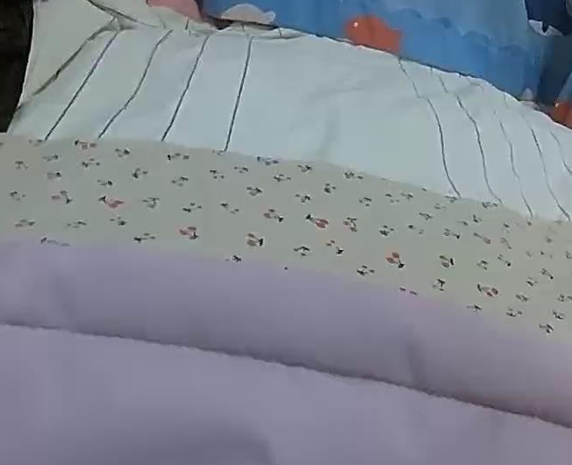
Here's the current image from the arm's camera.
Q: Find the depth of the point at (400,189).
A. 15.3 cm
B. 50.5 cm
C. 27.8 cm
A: B. 50.5 cm
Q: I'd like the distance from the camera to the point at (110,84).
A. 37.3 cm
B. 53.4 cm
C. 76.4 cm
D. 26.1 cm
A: B. 53.4 cm
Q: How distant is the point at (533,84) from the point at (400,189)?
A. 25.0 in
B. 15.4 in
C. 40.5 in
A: A. 25.0 in
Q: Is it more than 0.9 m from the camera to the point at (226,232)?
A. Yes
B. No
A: B. No
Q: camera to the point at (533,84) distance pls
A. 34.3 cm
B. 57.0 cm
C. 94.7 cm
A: C. 94.7 cm
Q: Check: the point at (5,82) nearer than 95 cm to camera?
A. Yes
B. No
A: A. Yes
